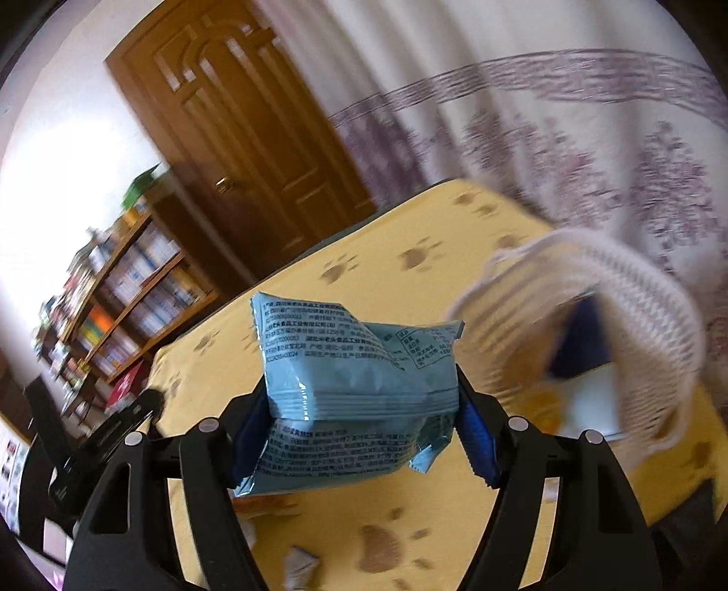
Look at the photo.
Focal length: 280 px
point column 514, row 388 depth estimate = 15.5 cm
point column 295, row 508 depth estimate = 19.9 cm
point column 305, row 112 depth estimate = 102.9 cm
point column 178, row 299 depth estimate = 127.0 cm
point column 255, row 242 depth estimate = 136.1 cm
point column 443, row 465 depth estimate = 18.0 cm
